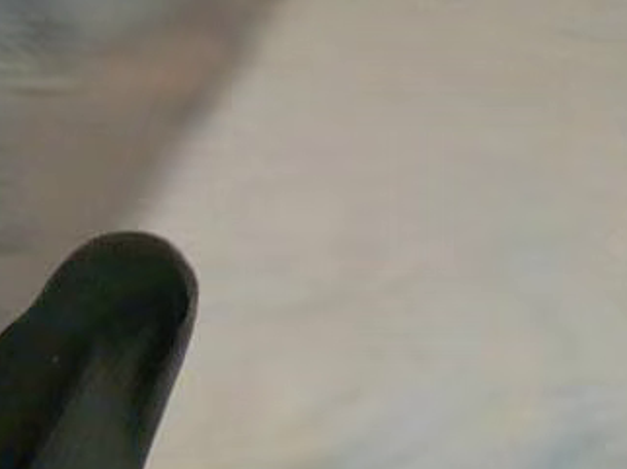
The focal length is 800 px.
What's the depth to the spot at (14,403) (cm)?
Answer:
6.6 cm.
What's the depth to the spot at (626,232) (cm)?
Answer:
47.6 cm.
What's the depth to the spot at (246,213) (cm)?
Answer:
46.6 cm.
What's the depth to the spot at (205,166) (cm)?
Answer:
51.4 cm.
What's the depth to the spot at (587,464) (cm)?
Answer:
32.4 cm.
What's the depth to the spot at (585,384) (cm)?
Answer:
35.8 cm.
